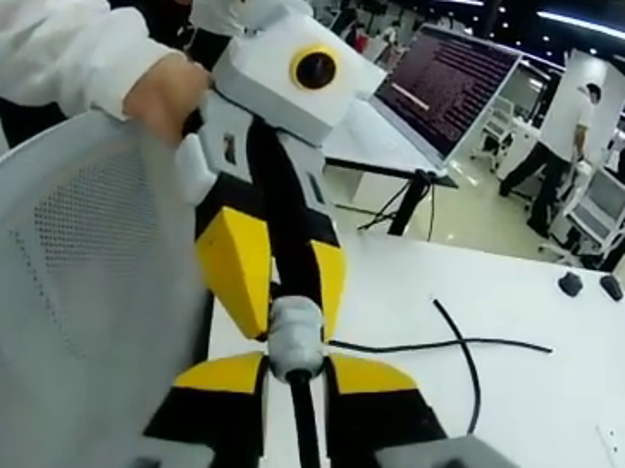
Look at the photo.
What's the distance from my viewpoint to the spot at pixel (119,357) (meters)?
0.24 m.

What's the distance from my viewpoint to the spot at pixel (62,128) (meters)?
0.19 m.

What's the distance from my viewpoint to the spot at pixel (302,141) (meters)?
0.22 m.

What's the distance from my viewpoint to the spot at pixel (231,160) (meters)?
0.16 m.

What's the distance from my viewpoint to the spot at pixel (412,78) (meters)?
0.70 m.

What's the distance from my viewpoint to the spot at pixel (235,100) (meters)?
0.19 m.

